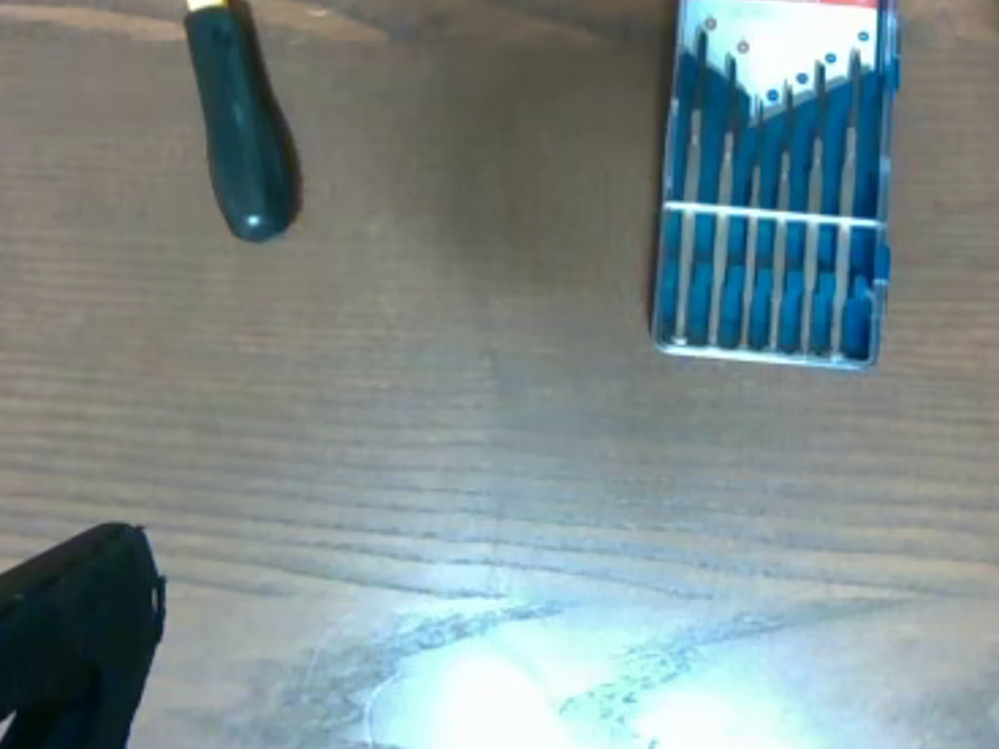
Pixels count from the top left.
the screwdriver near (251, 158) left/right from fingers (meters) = left 0.106
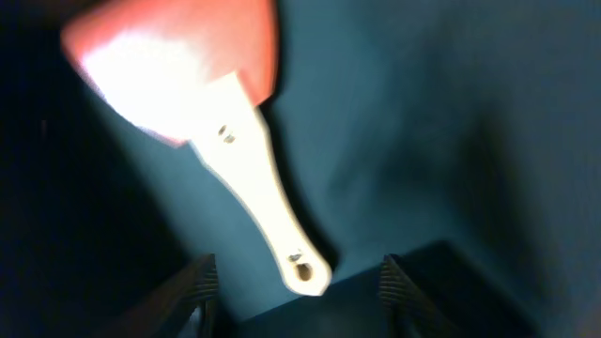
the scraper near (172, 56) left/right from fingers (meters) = left 0.054
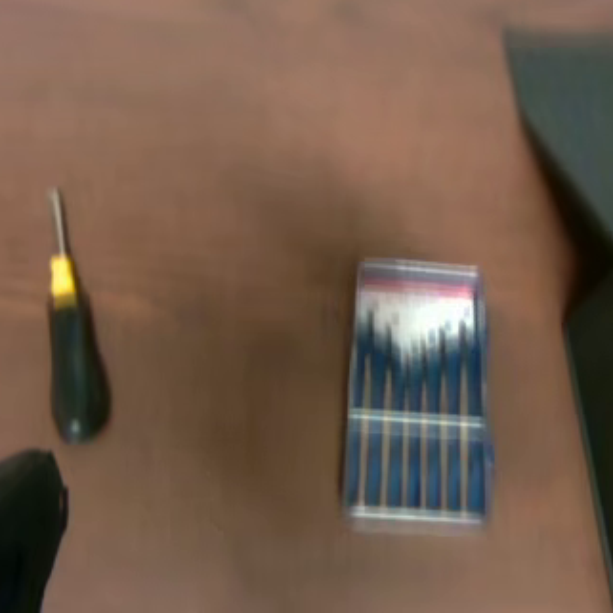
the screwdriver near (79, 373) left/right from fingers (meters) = left 0.140
